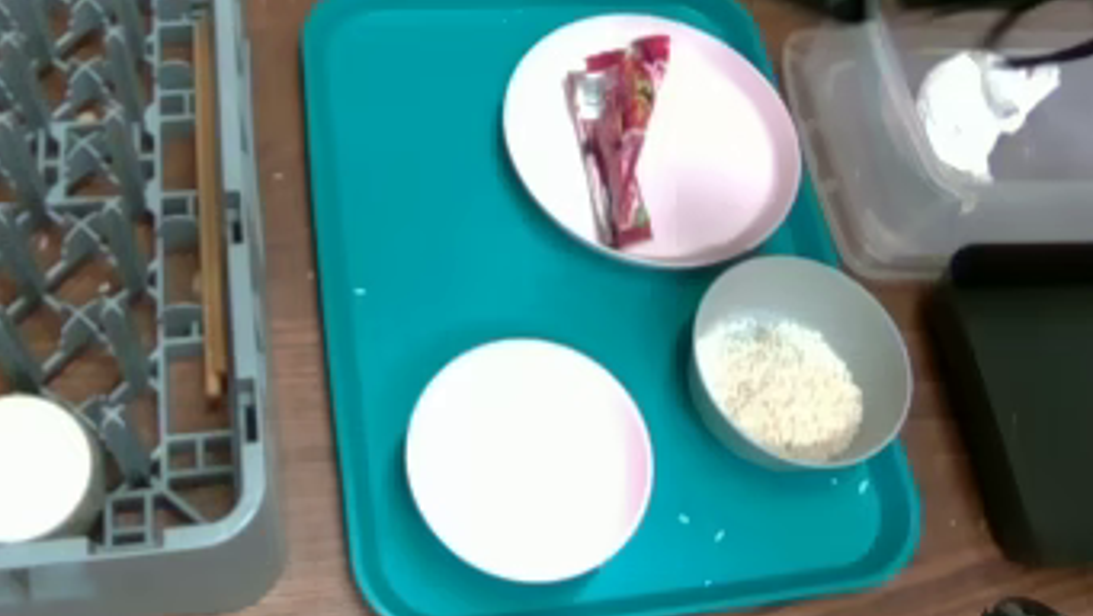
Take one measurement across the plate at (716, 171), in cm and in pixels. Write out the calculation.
Real size ≈ 18.3 cm
Opposite edges: (508, 139), (796, 139)
Size in the image = 796 - 508 = 288 px
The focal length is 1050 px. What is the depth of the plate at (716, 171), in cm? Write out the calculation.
Distance from the camera = focal length * real size / size in the image = 1050 * 18.3 / 288 = 66.7 cm
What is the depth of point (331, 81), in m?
0.651
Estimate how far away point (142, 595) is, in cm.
45.4
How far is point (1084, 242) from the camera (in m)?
0.628
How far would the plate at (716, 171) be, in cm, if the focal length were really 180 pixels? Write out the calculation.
Distance from the camera = focal length * real size / size in the image = 180 * 18.3 / 288 = 11.4 cm
